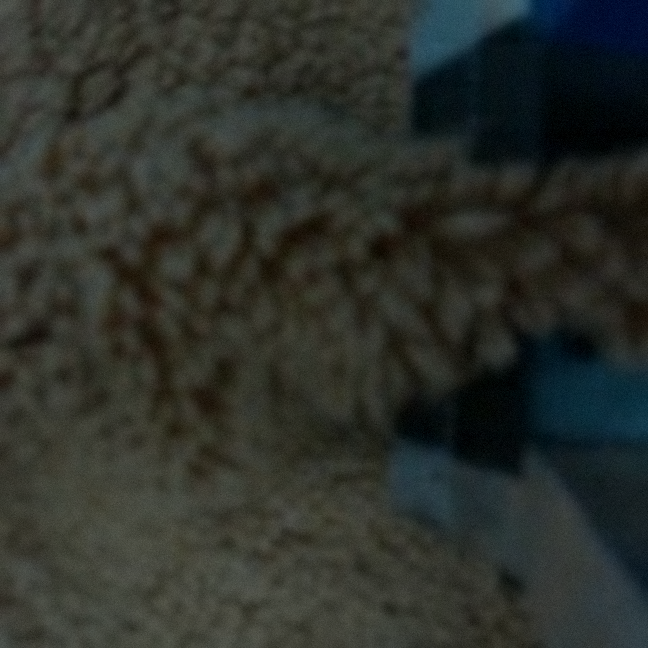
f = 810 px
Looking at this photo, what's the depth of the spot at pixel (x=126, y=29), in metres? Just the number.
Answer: 0.141
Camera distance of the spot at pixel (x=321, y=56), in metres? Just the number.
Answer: 0.146
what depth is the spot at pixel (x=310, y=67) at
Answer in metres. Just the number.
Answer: 0.145
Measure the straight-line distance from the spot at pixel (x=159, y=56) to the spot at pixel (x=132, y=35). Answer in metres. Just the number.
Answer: 0.006
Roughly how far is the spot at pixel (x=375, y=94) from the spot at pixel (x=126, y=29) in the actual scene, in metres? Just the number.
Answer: 0.044
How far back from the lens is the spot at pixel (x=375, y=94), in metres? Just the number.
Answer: 0.145
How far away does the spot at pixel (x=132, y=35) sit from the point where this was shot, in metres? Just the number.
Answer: 0.141
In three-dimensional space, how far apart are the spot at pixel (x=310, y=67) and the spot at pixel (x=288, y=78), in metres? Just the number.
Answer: 0.004
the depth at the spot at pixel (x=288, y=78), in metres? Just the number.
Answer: 0.144
